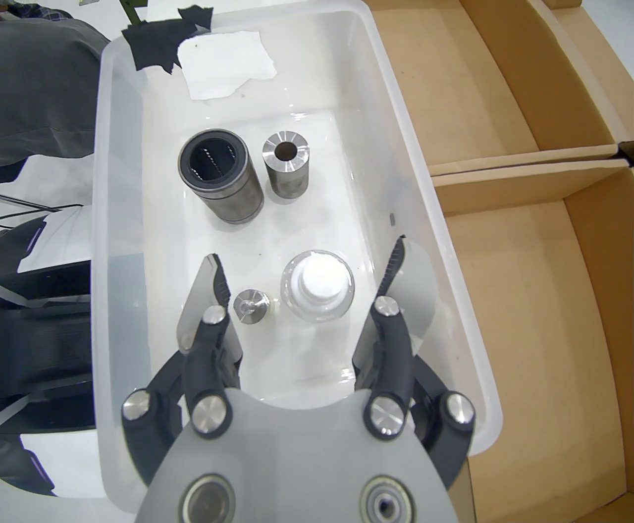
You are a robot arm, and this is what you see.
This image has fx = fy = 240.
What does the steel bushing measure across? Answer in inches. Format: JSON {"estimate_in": 1.3}
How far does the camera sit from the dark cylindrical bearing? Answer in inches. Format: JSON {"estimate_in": 6.4}
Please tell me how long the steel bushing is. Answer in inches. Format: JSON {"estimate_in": 2.3}
